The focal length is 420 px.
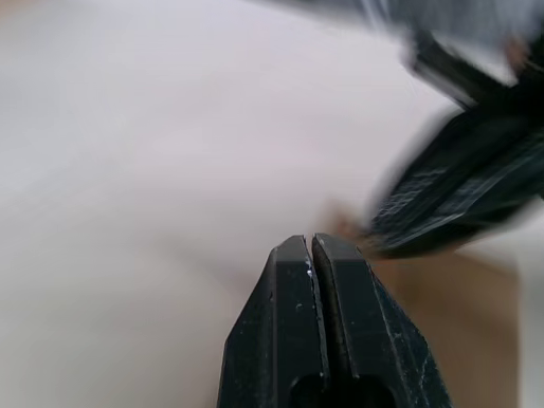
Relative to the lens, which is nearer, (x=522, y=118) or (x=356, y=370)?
(x=356, y=370)

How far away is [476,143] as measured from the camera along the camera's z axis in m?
0.114

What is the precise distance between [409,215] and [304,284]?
0.153 ft

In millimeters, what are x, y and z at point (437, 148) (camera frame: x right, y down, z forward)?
(46, -15, 115)

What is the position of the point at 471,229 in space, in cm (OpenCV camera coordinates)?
(5.2, 0.7, 10.7)

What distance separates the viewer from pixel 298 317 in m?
0.064

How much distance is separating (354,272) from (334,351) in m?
0.016

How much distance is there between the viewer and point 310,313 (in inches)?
2.55

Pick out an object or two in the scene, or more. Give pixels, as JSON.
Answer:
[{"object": "box", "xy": [460, 299]}]

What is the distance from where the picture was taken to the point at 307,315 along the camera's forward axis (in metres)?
0.064

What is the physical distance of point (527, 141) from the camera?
11.2 centimetres

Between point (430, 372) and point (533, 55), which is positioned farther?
point (533, 55)

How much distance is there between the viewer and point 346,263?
7.5 centimetres

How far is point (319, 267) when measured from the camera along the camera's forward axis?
0.259ft

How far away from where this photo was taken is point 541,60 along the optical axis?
0.416ft

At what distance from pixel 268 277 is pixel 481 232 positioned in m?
0.065
